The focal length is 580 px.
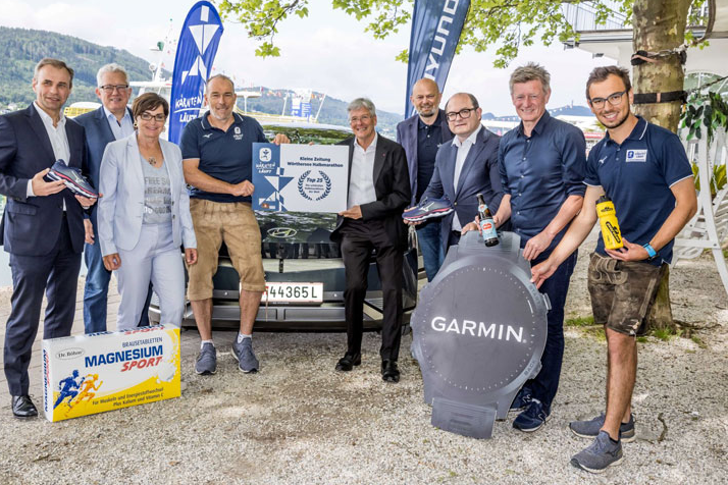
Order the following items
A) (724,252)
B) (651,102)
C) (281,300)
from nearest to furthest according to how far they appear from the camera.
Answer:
(281,300)
(651,102)
(724,252)

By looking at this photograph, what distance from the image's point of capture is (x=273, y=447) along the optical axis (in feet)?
9.98

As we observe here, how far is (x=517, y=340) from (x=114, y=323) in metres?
3.84

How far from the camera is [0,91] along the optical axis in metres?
60.1

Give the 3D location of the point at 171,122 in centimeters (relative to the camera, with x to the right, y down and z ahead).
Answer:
(-229, -142, 681)

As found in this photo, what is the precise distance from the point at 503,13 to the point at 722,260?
291 inches

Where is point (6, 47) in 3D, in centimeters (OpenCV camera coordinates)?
(-4761, -2602, 7574)

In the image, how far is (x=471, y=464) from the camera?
295 centimetres

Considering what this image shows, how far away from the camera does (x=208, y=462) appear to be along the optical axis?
287cm

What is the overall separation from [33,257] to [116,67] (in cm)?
177

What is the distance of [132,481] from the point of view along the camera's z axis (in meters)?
2.67

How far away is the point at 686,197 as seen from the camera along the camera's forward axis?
2.66 m

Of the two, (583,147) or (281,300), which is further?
(281,300)

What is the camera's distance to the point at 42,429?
320cm

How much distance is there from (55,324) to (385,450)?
7.21ft

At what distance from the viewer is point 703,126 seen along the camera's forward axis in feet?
21.3

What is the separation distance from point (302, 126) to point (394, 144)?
0.96m

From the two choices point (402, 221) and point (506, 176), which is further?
point (402, 221)

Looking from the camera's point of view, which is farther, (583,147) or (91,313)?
(91,313)

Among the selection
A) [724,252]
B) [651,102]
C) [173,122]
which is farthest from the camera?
[724,252]

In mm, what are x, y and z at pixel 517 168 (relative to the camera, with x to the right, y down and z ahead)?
(910, -439, 3445)

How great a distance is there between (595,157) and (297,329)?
7.55 ft

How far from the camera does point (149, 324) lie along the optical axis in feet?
14.3
